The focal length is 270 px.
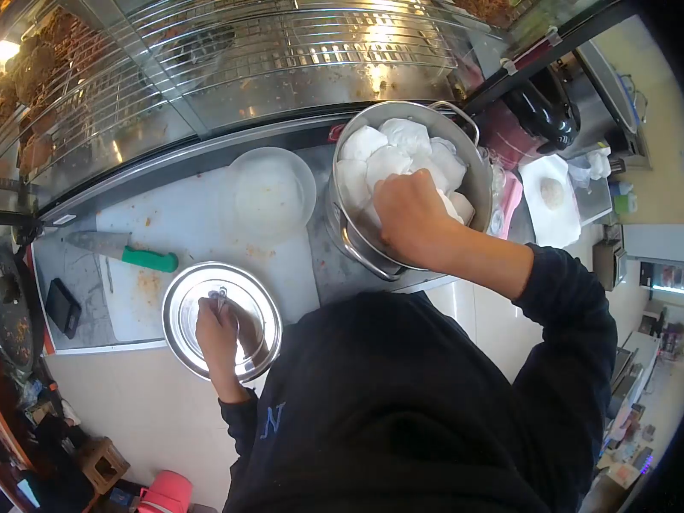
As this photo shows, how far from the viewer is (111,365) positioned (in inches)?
40.77

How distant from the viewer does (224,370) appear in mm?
325

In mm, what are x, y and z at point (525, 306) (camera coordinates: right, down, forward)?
(186, 49, 214)

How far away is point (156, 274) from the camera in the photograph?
39.9cm

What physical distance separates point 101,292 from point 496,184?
0.847m

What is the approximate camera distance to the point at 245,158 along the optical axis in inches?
15.02

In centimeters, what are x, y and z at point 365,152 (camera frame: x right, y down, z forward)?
(3.3, -13.5, 32.5)

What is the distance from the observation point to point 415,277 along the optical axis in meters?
0.486

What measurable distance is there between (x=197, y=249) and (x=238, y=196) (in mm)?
120

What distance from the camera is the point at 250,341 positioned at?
42.8cm

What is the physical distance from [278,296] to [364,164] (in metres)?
0.254

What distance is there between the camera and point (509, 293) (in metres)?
0.213

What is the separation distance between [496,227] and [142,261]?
652 millimetres

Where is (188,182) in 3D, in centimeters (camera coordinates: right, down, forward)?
(-27.5, -13.6, 40.9)

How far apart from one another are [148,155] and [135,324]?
0.327 m

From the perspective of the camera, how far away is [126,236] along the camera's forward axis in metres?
0.383

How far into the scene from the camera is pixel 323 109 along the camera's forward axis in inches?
12.65

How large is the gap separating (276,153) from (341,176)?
146 mm
